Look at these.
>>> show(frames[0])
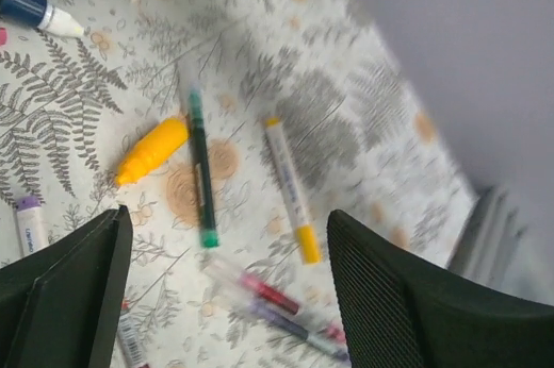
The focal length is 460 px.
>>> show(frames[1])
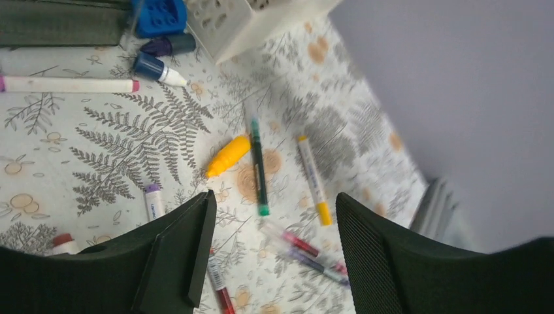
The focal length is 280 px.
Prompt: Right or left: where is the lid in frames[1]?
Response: Left

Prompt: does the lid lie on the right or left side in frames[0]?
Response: Left

